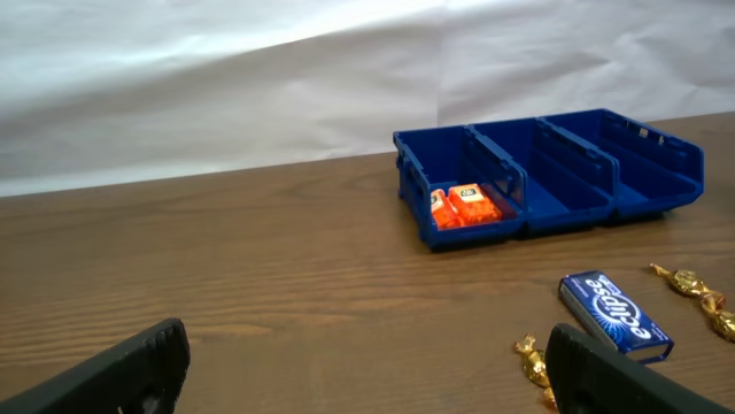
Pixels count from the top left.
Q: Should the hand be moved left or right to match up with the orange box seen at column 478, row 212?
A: right
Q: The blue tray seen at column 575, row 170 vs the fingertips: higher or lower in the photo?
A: higher
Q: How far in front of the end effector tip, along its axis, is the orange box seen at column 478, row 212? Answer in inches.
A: about 11.4 inches
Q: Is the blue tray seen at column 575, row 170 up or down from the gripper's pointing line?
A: down
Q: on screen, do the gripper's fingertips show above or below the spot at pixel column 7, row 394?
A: above
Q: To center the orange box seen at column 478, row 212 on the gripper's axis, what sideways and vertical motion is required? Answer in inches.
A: right: 4.3 inches, down: 4.2 inches
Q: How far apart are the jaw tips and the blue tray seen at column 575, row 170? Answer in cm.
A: about 42.4 centimetres
